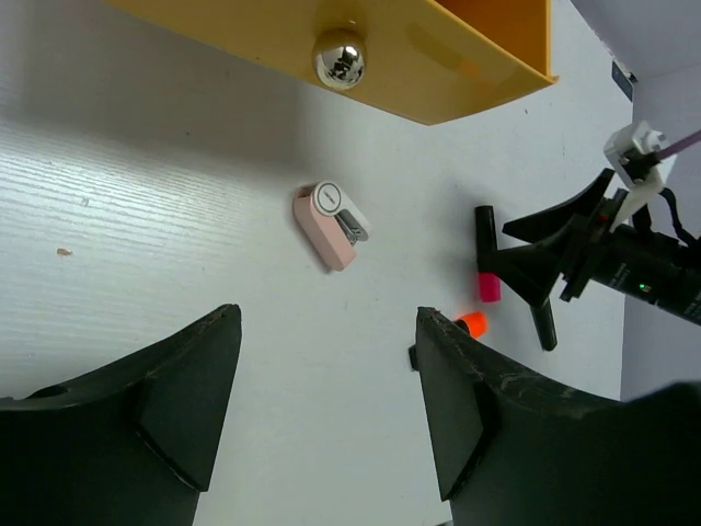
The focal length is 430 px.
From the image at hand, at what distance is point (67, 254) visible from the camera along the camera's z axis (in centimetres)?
22.9

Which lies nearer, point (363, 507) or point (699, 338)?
point (363, 507)

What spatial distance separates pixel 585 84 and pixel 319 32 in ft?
2.139

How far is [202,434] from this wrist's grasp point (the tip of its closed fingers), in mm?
56

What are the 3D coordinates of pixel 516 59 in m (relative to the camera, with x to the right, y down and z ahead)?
(0.077, -0.091, 0.188)

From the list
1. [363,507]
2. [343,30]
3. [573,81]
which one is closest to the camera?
[343,30]

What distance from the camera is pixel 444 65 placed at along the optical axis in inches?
7.58

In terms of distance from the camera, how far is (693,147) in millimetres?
767

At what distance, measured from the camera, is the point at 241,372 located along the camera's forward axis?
29.4 centimetres

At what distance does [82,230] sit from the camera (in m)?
0.234

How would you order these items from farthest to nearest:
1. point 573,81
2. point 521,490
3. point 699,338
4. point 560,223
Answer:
point 699,338 → point 573,81 → point 560,223 → point 521,490

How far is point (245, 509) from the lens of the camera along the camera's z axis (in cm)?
29.4

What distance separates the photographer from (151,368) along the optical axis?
89mm

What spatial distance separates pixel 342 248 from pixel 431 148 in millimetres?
168

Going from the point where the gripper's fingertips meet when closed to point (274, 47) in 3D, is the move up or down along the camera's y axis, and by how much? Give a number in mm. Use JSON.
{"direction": "up", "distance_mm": 110}

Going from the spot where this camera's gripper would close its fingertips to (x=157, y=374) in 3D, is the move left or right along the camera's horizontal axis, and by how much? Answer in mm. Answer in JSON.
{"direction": "left", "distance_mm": 32}

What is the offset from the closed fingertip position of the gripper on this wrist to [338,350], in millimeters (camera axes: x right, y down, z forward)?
(3, 50, 198)

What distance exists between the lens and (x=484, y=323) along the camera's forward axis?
1.481 ft

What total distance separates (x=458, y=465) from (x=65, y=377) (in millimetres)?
221

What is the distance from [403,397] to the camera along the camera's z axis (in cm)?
39.5

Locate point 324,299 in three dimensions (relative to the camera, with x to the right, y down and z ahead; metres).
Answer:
(-0.014, 0.025, 0.338)

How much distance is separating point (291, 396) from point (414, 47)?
0.244 metres

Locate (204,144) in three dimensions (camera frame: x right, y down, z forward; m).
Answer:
(-0.089, -0.080, 0.277)

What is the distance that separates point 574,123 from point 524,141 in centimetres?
16.2

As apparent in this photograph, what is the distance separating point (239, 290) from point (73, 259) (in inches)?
3.92

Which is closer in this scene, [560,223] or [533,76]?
[533,76]

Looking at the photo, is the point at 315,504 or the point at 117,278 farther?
the point at 315,504
